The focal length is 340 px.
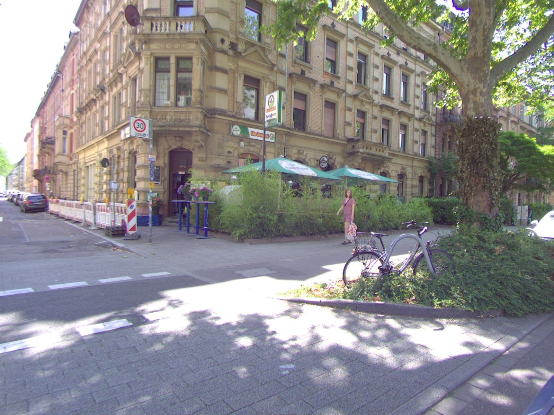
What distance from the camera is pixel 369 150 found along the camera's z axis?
71.7 feet

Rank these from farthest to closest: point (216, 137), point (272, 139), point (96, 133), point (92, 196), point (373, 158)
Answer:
point (92, 196) > point (96, 133) > point (373, 158) > point (272, 139) > point (216, 137)

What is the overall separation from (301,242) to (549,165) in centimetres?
2391

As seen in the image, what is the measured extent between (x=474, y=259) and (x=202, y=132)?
12.6 meters

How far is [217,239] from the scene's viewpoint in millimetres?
11216

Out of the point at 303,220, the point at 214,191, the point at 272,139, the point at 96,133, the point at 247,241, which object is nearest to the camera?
the point at 247,241

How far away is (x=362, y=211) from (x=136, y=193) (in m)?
10.9

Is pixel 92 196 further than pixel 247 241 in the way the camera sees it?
Yes

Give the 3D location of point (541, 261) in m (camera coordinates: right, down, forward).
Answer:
(4.40, 0.88, 5.57)

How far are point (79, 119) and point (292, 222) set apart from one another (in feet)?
88.3

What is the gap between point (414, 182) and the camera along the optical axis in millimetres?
27207

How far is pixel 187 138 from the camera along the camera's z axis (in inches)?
638

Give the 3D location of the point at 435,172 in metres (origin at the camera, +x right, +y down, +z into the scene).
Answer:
(13.68, -2.96, 29.15)

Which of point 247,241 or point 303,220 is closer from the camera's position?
point 247,241

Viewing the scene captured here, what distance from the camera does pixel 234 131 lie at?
16.5 m

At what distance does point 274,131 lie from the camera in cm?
1805

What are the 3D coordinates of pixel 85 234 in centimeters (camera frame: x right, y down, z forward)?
(-715, 99, 1315)

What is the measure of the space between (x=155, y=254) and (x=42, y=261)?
230 cm

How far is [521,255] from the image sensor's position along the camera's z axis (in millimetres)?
5600

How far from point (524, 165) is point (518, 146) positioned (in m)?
1.87

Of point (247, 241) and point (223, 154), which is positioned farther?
point (223, 154)

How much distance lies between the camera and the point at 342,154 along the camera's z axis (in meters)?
21.9

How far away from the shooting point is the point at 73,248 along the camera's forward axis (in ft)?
32.5
